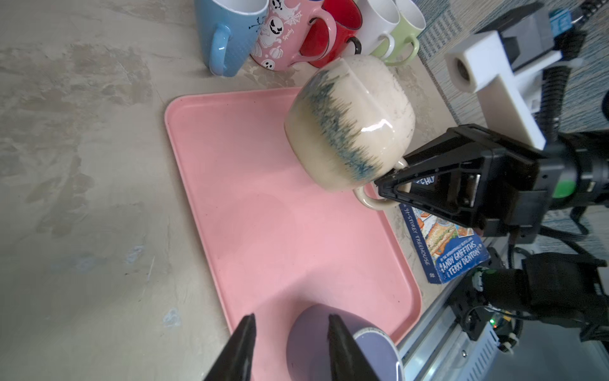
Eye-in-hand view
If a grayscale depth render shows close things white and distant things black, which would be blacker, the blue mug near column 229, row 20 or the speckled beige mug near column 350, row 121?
the blue mug
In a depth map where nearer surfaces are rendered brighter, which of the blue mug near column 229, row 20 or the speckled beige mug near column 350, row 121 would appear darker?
the blue mug
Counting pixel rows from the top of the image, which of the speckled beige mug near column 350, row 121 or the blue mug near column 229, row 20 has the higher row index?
the speckled beige mug
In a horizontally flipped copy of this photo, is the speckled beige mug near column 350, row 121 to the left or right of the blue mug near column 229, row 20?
left
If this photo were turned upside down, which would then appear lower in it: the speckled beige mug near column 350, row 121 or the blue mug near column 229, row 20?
the blue mug
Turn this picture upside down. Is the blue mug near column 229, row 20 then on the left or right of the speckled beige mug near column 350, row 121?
right
